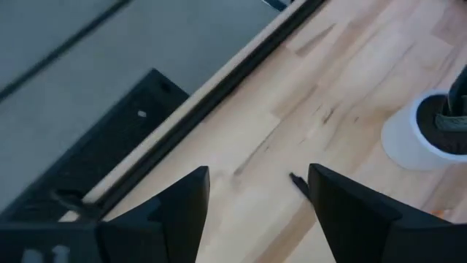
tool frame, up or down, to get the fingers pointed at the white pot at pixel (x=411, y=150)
down

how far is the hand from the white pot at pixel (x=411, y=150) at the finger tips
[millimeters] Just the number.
308

